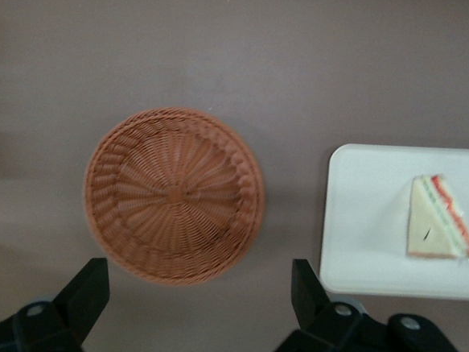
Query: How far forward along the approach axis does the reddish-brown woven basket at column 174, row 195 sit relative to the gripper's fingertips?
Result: Roughly 0.37 m
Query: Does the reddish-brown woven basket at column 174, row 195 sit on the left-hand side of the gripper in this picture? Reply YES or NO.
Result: YES
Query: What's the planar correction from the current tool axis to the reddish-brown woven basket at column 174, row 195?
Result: 0.08 m left; 0.07 m down
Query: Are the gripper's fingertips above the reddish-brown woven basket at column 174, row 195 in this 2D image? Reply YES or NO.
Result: NO
